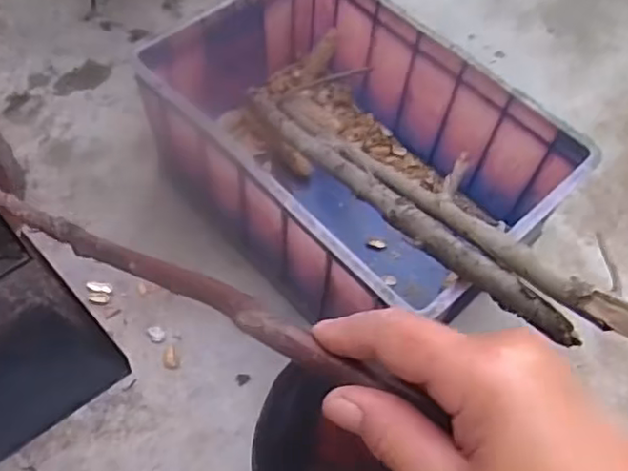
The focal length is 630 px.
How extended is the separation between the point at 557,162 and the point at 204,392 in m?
0.546

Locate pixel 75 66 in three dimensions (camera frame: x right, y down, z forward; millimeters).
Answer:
(-411, -291, 1110)

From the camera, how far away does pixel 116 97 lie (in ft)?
3.464

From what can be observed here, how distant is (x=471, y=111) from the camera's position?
0.896 m

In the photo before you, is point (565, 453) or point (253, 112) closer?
point (565, 453)

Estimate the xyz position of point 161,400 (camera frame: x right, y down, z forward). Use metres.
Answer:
(-0.196, 0.213, 0.803)

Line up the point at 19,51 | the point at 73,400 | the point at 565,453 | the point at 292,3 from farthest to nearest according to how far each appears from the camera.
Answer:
the point at 19,51
the point at 292,3
the point at 73,400
the point at 565,453

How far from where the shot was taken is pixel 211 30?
876 mm

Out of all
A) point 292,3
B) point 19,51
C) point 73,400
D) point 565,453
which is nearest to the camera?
point 565,453

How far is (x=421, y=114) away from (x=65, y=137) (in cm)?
55.1

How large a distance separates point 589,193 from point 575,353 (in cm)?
29.1

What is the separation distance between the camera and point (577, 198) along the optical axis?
1.015 metres

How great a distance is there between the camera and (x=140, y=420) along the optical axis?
79.0cm

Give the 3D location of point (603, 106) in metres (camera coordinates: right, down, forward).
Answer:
(0.535, -0.237, 1.177)

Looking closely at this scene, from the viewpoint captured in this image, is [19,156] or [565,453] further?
[19,156]

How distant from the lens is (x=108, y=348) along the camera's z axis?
0.562 metres

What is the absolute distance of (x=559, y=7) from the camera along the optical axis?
4.506 feet

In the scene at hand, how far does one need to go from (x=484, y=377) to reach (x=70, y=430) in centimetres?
70.6

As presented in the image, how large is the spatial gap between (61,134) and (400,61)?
1.756 ft

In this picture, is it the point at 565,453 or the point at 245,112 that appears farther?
the point at 245,112

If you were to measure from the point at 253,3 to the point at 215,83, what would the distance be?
0.124 meters

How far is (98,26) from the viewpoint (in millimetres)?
1167

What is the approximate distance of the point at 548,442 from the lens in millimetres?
189
